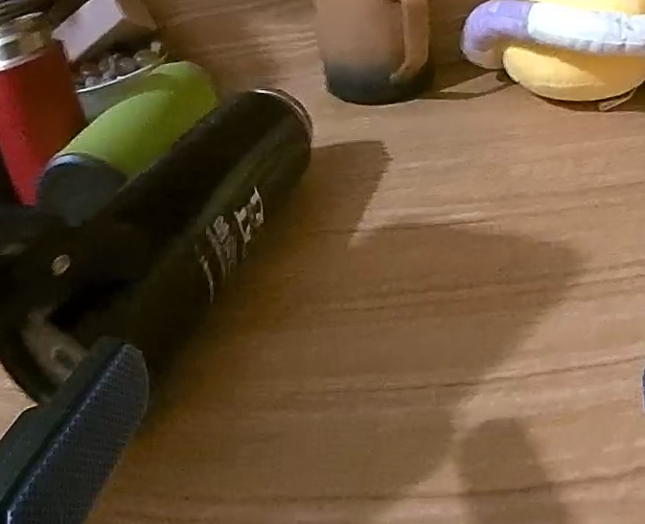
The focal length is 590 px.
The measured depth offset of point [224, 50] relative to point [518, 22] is seven inches.
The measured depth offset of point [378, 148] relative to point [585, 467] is eight inches.
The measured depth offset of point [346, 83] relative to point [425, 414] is nine inches.
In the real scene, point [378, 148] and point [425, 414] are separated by nine inches, point to point.
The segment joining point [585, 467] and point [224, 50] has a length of eighteen inches.
